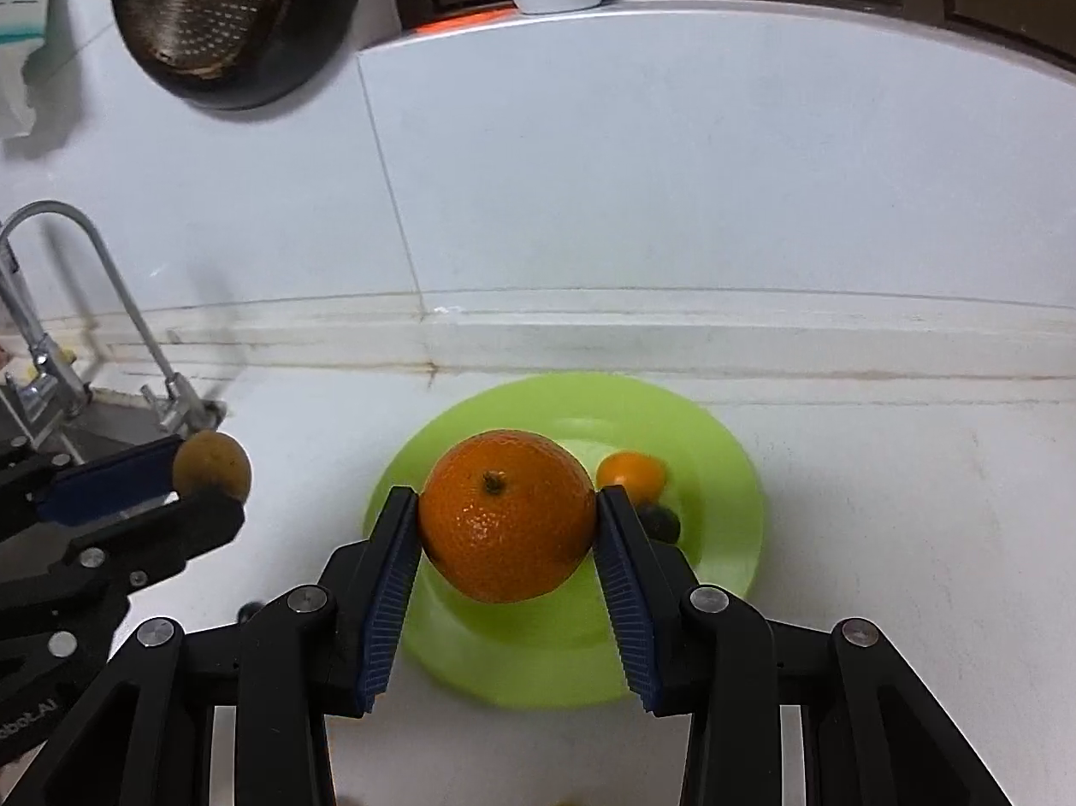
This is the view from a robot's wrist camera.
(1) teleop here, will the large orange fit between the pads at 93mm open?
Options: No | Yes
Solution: Yes
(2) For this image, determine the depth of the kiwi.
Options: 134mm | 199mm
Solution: 134mm
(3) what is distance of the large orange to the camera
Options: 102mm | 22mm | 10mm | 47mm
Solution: 102mm
